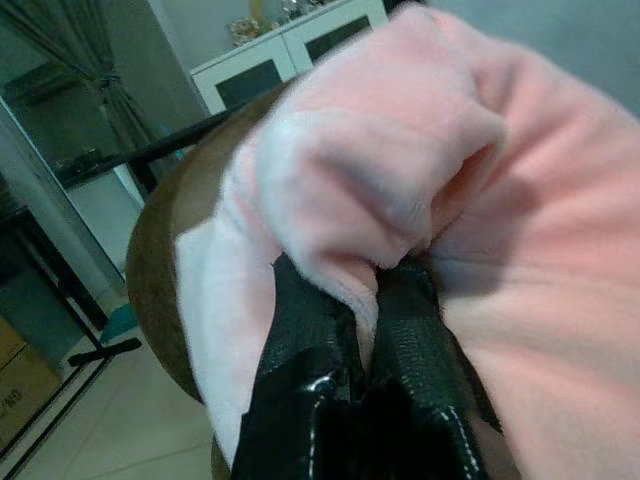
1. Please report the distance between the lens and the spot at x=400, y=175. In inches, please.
2.7 in
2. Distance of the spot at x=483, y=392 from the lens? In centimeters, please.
6.1 cm
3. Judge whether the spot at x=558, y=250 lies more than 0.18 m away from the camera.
no
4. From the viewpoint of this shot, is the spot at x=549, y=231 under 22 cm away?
yes
